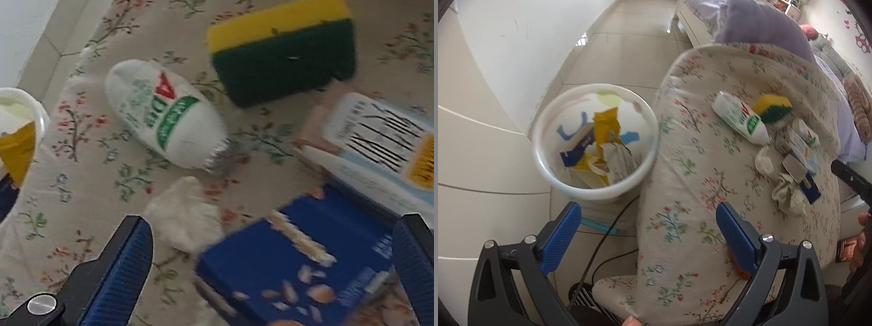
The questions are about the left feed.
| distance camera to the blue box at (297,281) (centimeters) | 15.7 |
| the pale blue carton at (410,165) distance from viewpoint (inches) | 8.0 |
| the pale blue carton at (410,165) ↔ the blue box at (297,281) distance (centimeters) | 8.6 |
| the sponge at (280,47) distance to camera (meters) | 0.236 |
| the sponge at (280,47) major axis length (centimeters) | 8.7 |
